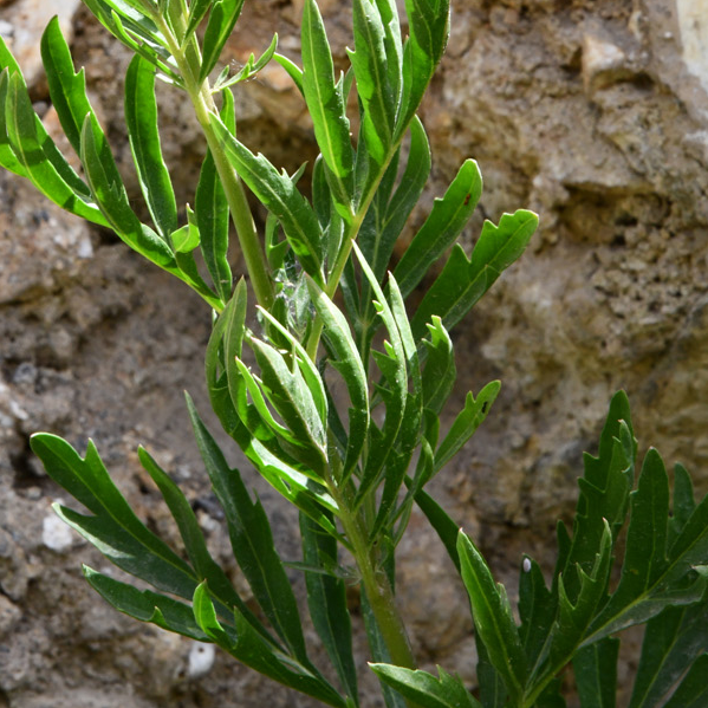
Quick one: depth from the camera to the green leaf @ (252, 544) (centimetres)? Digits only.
39.8
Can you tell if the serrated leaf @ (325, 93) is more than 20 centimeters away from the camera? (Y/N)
Y
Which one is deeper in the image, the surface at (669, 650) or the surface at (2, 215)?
surface at (2, 215)
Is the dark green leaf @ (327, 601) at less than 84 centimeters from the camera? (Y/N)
Y
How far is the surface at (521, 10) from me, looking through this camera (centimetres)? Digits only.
45.7
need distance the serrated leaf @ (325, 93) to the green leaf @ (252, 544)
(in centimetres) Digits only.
8.9
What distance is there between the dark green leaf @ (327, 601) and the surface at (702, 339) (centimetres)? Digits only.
9.7
